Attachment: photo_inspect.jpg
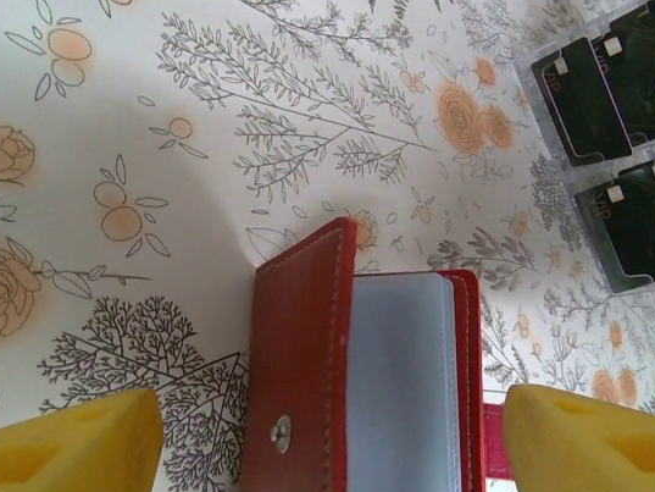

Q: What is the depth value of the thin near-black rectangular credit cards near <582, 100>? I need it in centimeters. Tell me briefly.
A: Around 33.0 cm.
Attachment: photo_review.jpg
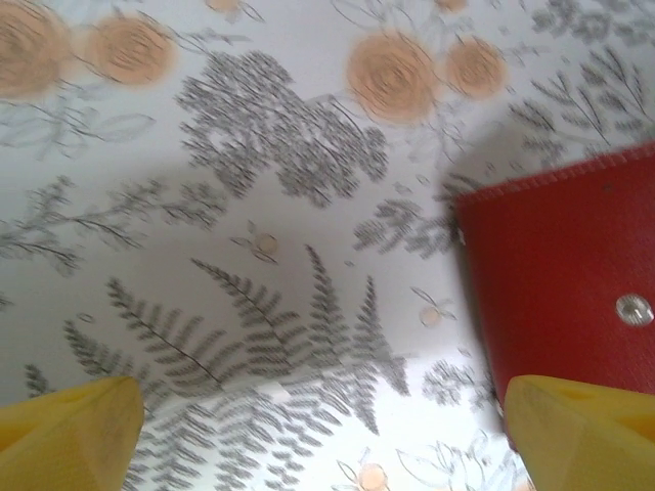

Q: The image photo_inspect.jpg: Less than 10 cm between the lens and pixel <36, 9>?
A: No.
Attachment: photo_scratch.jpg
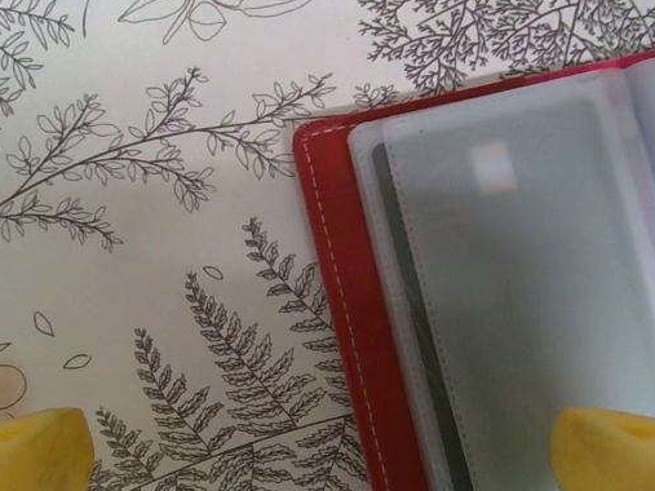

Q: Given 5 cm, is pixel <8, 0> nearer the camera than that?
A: No.
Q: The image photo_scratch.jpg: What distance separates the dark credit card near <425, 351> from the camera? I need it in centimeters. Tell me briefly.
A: 11.9 cm or so.
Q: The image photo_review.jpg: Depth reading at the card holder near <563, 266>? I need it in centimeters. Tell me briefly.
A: Estimated at 13.9 cm.
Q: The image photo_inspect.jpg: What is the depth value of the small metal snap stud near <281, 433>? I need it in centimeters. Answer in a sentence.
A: The small metal snap stud near <281, 433> sits about 13.4 cm away.
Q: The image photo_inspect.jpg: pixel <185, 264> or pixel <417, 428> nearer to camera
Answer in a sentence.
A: It looks like pixel <417, 428> is nearer.
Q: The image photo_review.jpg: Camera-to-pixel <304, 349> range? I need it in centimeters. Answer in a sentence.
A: Its depth is about 15.3 cm.
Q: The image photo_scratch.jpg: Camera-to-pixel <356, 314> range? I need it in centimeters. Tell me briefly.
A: Roughly 12.0 cm.
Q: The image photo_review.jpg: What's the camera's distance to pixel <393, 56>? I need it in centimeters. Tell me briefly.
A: Estimated at 17.5 cm.
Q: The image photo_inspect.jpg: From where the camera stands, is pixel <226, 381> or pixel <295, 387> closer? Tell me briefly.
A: Pixel <295, 387>, it seems.
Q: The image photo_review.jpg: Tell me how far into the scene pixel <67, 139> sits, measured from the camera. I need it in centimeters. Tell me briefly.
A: Looks like 14.3 cm.
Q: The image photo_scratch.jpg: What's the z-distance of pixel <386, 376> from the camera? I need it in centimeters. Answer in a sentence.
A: It's 12.0 cm away.
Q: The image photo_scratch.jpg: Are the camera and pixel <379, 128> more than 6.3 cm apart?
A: Yes.
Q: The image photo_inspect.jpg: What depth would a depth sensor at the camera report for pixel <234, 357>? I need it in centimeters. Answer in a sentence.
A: Its depth is about 16.8 cm.
